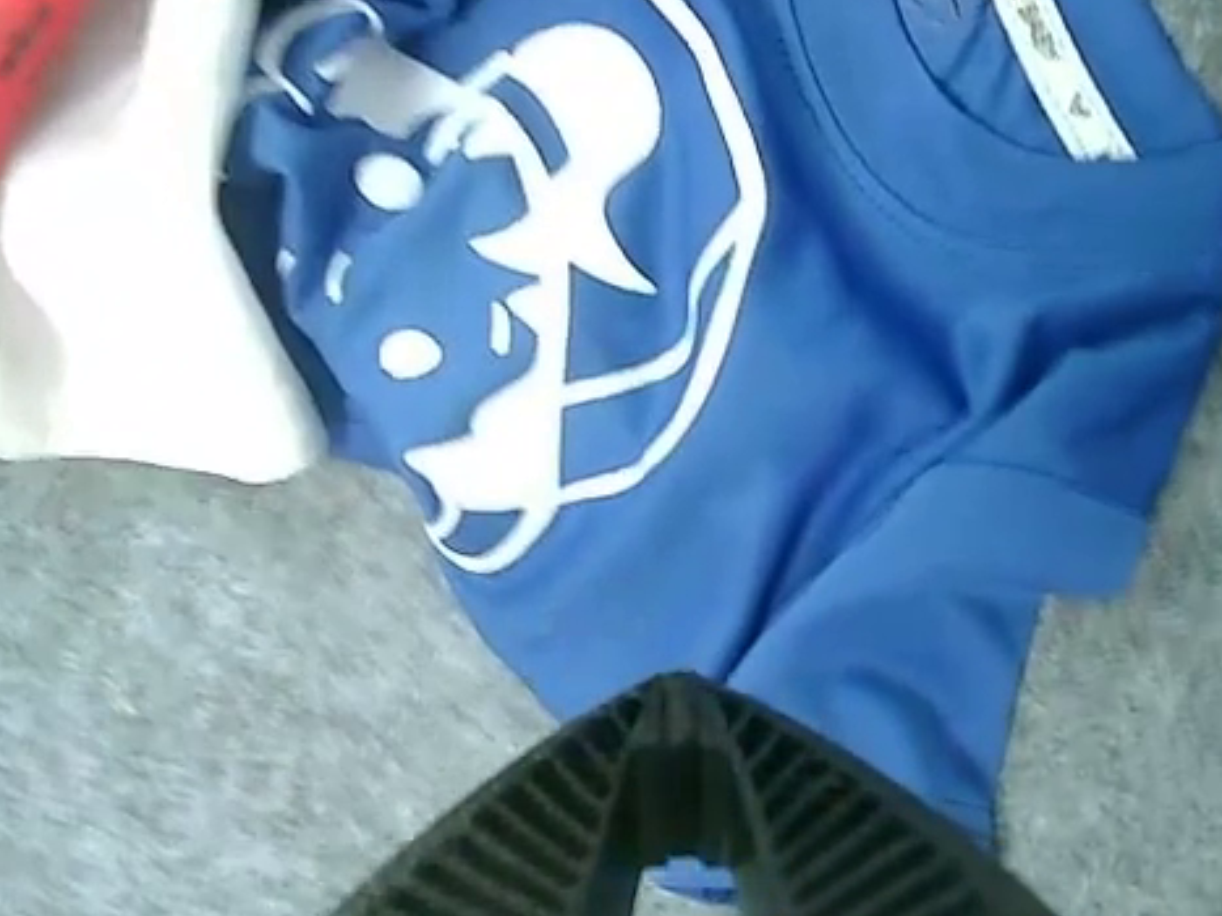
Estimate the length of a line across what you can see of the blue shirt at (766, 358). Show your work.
Real span: about 18.0 cm
Opposite edges: (299, 358), (1210, 358)
Span in the image = 1210 - 299 = 911 px
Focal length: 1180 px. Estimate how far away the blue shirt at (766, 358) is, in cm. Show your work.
Depth = focal length * real span / span in the image = 1180 * 18.0 / 911 = 23.3 cm
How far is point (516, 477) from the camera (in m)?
0.23
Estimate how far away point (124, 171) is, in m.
0.22
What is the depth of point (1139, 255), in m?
0.23
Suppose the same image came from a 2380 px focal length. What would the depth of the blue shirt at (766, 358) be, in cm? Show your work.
Depth = focal length * real span / span in the image = 2380 * 18.0 / 911 = 47.0 cm
